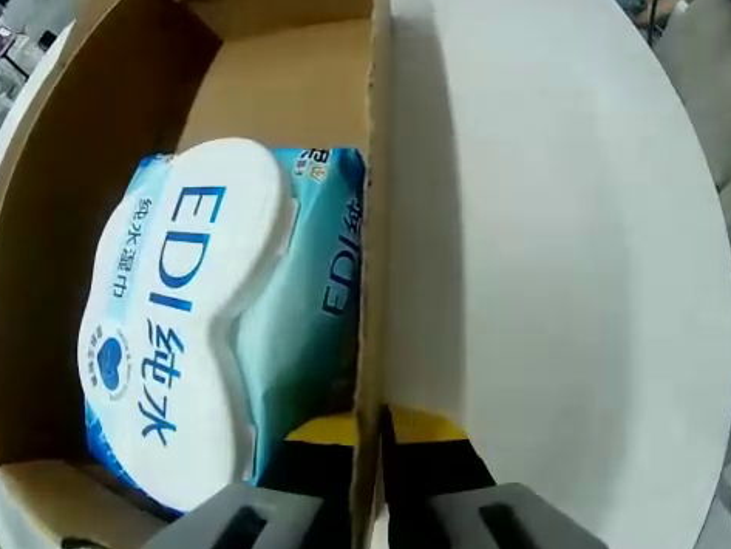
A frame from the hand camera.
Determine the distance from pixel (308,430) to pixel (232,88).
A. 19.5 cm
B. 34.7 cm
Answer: A
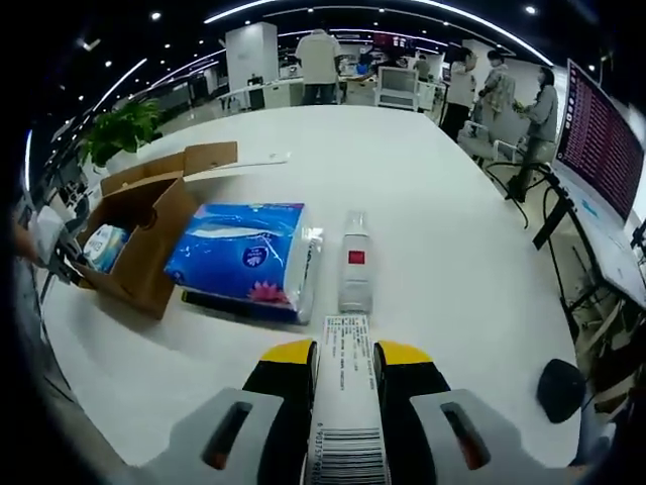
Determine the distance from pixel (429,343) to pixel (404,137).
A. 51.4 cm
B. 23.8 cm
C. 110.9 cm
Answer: A
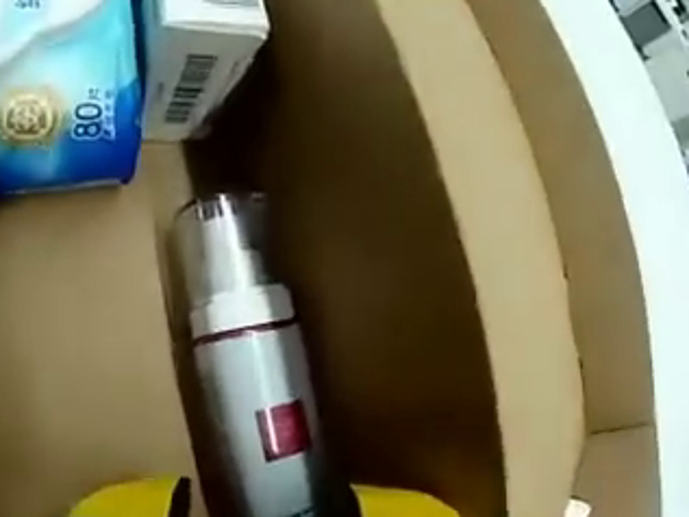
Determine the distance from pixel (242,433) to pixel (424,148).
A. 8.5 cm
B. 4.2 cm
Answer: A
